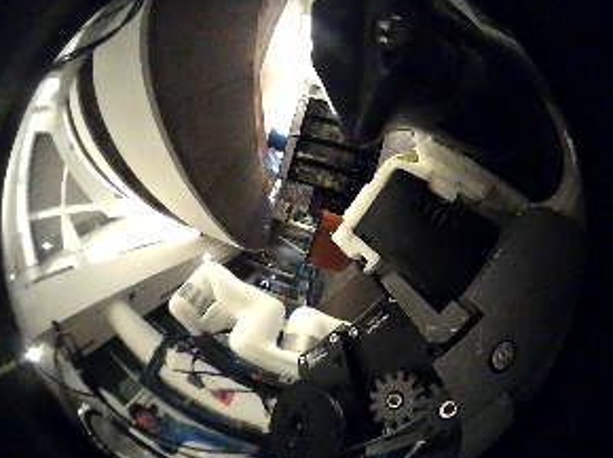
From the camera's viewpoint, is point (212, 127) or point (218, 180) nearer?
point (212, 127)

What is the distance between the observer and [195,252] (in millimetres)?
4354

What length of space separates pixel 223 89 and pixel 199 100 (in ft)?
1.34

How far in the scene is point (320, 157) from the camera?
3435mm

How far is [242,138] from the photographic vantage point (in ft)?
7.34

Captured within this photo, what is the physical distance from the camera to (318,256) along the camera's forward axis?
3.34 meters

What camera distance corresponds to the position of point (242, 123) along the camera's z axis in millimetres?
2062

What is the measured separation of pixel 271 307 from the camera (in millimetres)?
329

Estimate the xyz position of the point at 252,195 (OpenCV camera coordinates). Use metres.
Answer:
(-1.205, -0.765, 3.451)

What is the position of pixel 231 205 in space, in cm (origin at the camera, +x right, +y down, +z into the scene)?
(-137.3, -43.0, 275.0)

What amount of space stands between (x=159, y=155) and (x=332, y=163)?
10.496 ft

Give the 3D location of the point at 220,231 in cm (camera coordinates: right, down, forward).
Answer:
(-159.4, 4.1, 275.8)

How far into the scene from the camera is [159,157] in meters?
1.12

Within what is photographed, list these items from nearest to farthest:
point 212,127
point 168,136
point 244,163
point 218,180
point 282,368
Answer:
point 282,368
point 168,136
point 212,127
point 218,180
point 244,163

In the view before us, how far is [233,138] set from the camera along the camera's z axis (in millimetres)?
2039

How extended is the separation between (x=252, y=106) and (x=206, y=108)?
1.06 m

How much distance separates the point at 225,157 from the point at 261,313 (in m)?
2.39

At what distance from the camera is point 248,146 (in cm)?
251.9

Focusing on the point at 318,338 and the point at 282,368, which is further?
the point at 318,338

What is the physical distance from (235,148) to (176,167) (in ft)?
3.70

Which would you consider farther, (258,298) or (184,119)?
(184,119)

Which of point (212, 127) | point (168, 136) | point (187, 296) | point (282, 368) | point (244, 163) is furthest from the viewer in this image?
point (244, 163)

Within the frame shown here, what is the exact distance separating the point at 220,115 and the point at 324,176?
2491 mm
